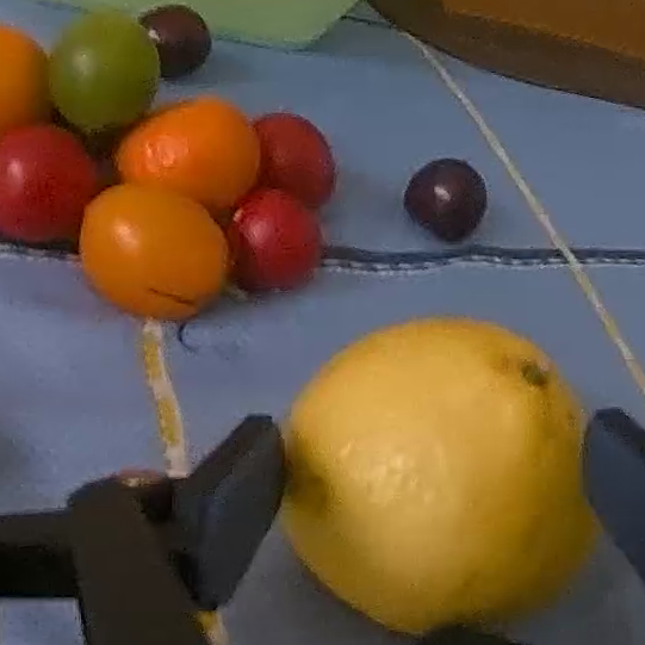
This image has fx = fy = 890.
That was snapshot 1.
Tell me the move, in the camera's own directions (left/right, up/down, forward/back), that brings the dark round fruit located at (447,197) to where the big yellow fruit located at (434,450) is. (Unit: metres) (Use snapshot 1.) left by 0.002 meters; down by 0.045 meters; back by 0.139 meters
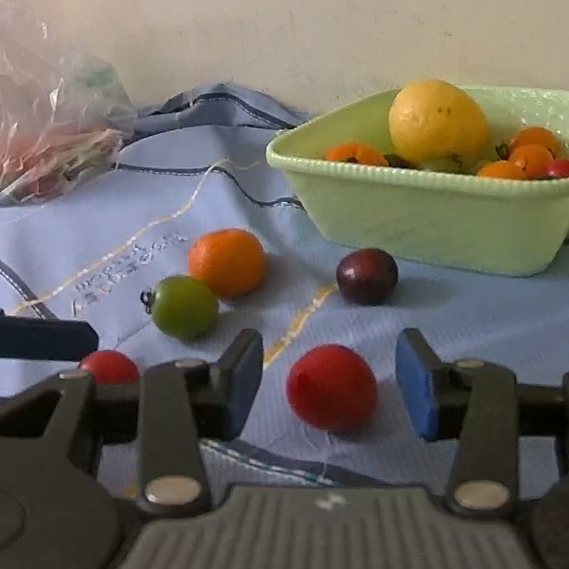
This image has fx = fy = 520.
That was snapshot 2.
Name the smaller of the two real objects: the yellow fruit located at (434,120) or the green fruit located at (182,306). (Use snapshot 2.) the green fruit
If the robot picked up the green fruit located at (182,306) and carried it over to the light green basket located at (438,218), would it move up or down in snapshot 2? up
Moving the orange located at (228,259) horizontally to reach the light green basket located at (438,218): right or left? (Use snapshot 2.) right
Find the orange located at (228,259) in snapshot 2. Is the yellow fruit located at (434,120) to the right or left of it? right
